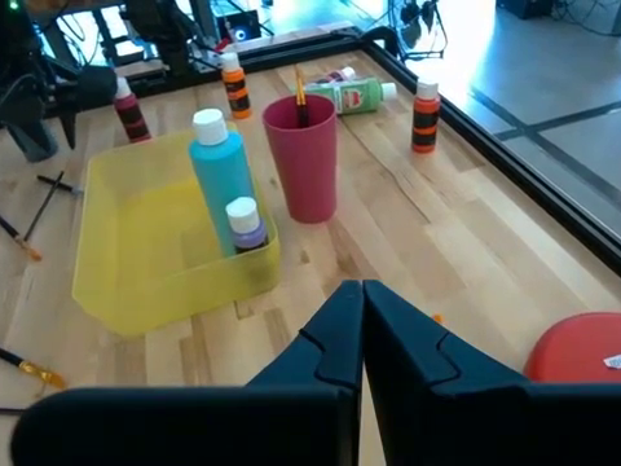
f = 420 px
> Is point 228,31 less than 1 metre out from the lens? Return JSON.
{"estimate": false}
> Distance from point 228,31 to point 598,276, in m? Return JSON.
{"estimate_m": 2.291}
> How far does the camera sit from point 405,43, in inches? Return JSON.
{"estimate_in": 96.7}
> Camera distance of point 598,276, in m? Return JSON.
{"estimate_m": 0.392}
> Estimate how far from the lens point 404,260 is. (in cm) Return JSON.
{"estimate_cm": 43.7}
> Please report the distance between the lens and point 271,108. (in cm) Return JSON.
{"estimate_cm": 44.2}
